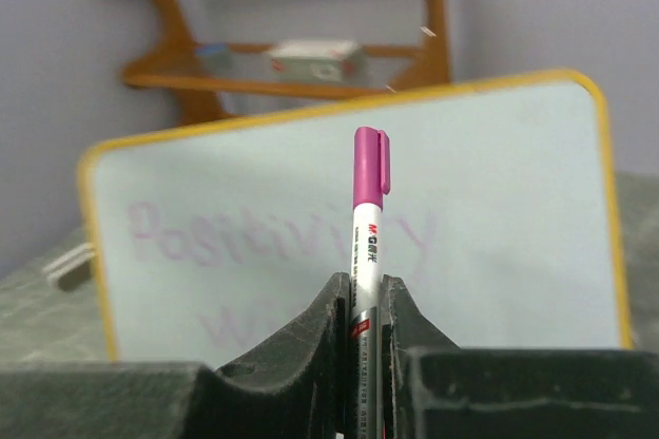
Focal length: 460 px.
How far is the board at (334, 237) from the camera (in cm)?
30.5
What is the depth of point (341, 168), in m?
0.295
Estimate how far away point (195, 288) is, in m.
0.310
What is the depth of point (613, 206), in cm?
28.1
